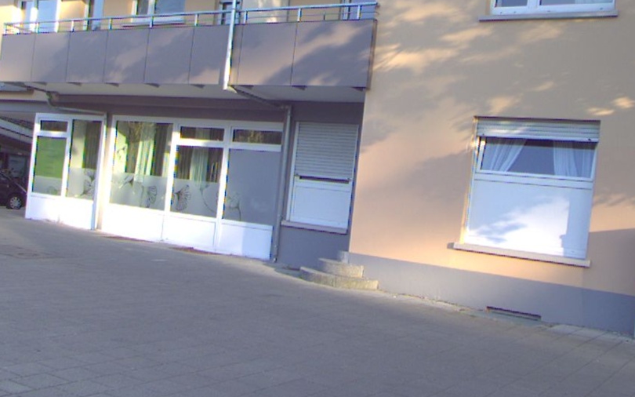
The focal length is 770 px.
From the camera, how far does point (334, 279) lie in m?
11.6

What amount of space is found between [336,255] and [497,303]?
12.6 ft

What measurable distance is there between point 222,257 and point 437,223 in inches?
192

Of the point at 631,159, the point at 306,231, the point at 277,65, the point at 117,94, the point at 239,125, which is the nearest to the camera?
the point at 631,159

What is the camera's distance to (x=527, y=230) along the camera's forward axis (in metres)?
10.8

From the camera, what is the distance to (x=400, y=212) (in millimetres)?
11745

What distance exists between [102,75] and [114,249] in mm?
3457

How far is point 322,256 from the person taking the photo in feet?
46.3

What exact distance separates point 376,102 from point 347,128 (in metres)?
2.05

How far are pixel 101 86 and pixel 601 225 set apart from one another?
10.4m

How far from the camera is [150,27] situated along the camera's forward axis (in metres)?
16.9

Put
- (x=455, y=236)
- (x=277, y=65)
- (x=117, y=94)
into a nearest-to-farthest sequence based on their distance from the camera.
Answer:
(x=455, y=236), (x=277, y=65), (x=117, y=94)

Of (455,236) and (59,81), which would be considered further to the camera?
(59,81)

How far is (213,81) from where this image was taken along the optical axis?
45.1 feet

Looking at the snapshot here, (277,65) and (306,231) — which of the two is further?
(306,231)

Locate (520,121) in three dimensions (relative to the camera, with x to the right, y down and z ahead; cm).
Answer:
(283, -103, 1088)

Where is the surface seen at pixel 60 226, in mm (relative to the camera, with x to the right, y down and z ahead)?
(-6062, 633, 18204)

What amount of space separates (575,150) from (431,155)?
2.00m

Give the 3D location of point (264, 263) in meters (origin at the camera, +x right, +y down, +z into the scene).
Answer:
(-1.00, 1.17, 14.44)

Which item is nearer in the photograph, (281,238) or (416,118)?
(416,118)

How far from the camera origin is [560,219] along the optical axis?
10593 mm

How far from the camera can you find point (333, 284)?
38.1 ft

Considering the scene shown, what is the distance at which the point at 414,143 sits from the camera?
38.3ft
